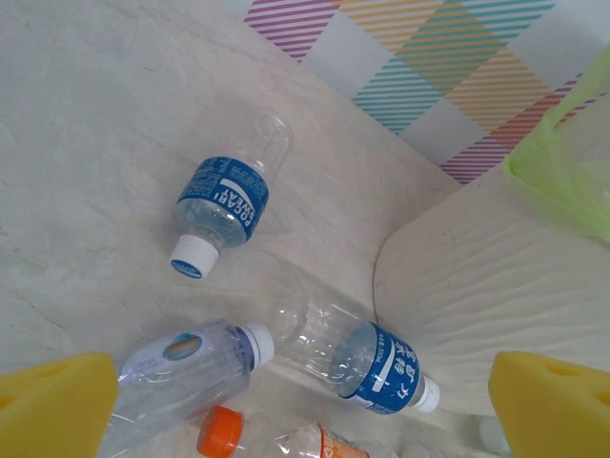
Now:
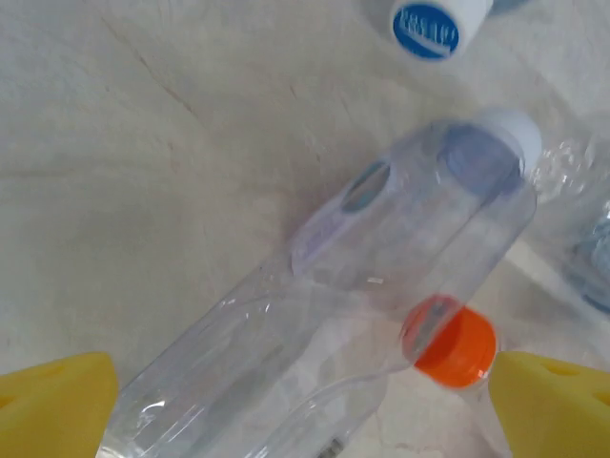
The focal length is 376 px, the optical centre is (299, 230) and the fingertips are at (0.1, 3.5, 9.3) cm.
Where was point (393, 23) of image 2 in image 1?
[172, 265]
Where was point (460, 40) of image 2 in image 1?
[201, 273]
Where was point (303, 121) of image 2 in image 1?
[131, 318]
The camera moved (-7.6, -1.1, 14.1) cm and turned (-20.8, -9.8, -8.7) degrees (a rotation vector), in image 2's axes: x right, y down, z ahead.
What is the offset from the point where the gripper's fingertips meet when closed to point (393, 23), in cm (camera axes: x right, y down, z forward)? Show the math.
In image 1: (172, 265)
Lens distortion: small
Without the rotation = (172, 265) rotated by (20.8, 9.8, 8.7) degrees = (244, 112)
Parallax in x = 244 − 393 = -149 px
Pixels from centre = 244 − 299 = -55 px
Depth = (focal length × move right − pixels from centre × move ahead) ÷ parallax = (376 × (-7.6) − (-55) × 14.1) ÷ (-149) = (-2857.6 − (-775.5)) ÷ (-149) = -2082.1 ÷ (-149) = 14.0 cm
Right of the camera = (x − centre x) × depth ÷ focal length = (393 − 299) × 14.0 ÷ 376 = 3.5 cm
Down from the camera = (y − centre y) × depth ÷ focal length = (23 − 230) × 14.0 ÷ 376 = -7.7 cm
From the fingertips = (right, down, depth) − fingertips = (3.5, -7.7, 14.0) − (0.1, 3.5, 9.3) = (3.4, -11.2, 4.7) cm
Between the fingers? no
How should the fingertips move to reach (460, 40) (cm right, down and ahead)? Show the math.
In image 1: (201, 273)
Lens distortion: small
Without the rotation = (201, 273) rotated by (20.8, 9.8, 8.7) degrees = (271, 125)
Parallax in x = 271 − 460 = -189 px
Pixels from centre = 271 − 299 = -28 px
Depth = (focal length × move right − pixels from centre × move ahead) ÷ parallax = (376 × (-7.6) − (-28) × 14.1) ÷ (-189) = (-2857.6 − (-394.8)) ÷ (-189) = -2462.8 ÷ (-189) = 13.0 cm
Right of the camera = (x − centre x) × depth ÷ focal length = (460 − 299) × 13.0 ÷ 376 = 5.6 cm
Down from the camera = (y − centre y) × depth ÷ focal length = (40 − 230) × 13.0 ÷ 376 = -6.6 cm
From the fingertips = (right, down, depth) − fingertips = (5.6, -6.6, 13.0) − (0.1, 3.5, 9.3) = (5.5, -10.1, 3.7) cm
Between the fingers? no
